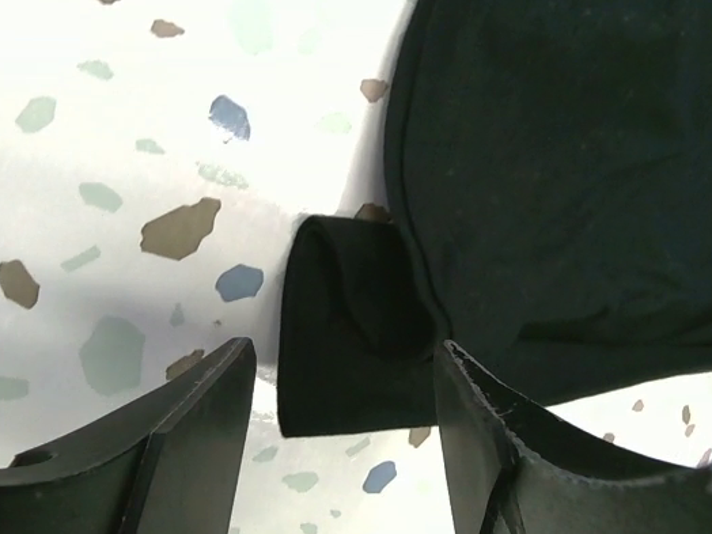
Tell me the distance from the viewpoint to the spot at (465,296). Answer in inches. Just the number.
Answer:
7.0
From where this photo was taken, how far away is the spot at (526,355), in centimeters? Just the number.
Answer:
21.3
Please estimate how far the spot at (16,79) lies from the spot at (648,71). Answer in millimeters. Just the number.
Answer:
218
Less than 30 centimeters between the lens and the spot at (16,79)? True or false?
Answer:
True
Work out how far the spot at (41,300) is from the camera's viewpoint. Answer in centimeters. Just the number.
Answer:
14.9
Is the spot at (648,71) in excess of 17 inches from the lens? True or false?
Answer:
False
